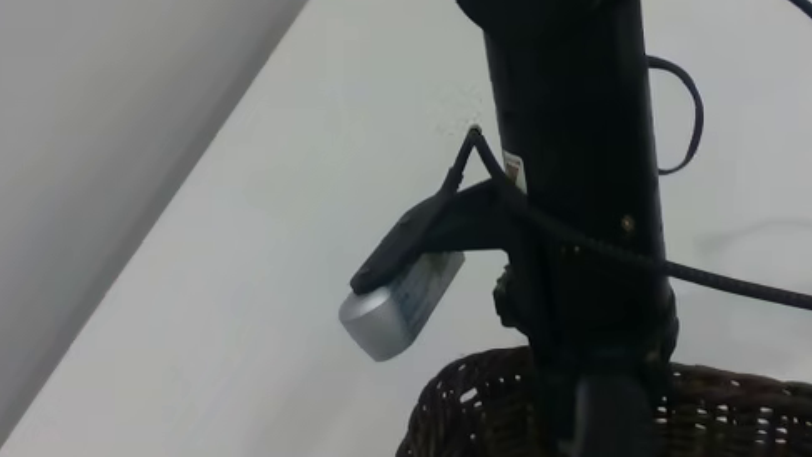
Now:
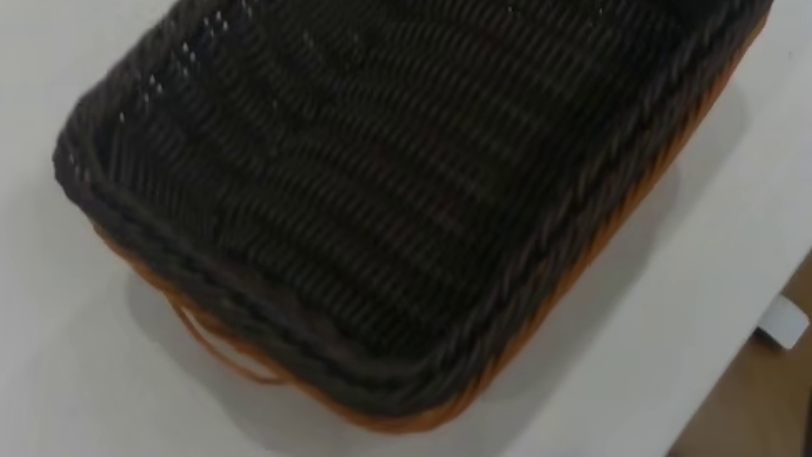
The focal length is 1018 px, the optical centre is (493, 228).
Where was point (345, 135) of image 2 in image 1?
out of view
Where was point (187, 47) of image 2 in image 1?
out of view
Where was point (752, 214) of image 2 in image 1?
out of view
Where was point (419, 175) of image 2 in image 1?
out of view
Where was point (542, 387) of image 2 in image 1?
out of view
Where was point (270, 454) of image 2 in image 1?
out of view
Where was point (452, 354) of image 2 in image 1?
out of view
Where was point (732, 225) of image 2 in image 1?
out of view
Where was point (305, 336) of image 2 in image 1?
out of view
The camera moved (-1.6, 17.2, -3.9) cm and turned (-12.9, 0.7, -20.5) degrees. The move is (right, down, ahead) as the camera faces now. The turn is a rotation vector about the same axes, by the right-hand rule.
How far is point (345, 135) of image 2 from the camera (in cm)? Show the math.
In image 1: out of view, so can't triangulate
Depth ≈ 52.4 cm
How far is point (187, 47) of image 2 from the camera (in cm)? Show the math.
In image 1: out of view, so can't triangulate
Depth ≈ 46.8 cm
